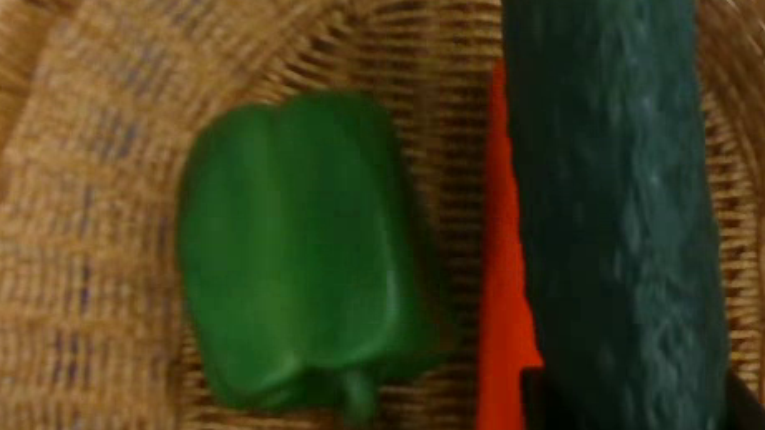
> I'm about to grab the green bell pepper at pixel (x=306, y=254). How wide is it in m? Reply in plain English.
Probably around 0.070 m.
> depth check: the green bell pepper at pixel (x=306, y=254) vs the cucumber at pixel (x=616, y=178), which is farther
Reply in plain English.
The green bell pepper is the more distant one.
